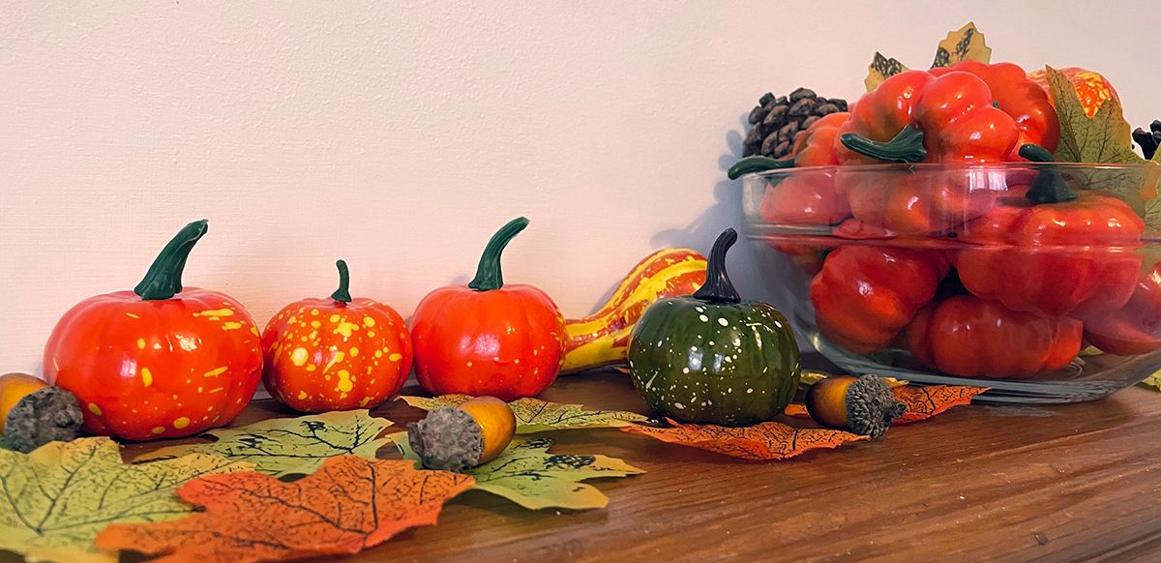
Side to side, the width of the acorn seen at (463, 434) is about 0.9 in.
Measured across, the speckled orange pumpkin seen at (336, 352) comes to 2.4 in.
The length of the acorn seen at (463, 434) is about 1.5 in.
